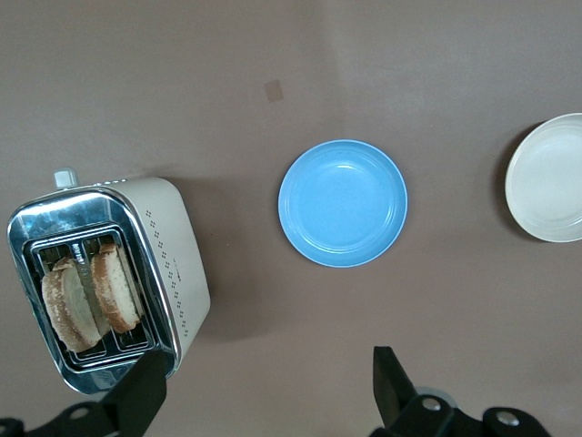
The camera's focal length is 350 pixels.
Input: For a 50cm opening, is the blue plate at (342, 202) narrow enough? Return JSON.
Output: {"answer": true}
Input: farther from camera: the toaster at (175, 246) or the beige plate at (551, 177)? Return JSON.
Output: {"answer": "beige plate"}
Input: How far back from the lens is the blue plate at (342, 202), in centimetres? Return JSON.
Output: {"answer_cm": 55.5}
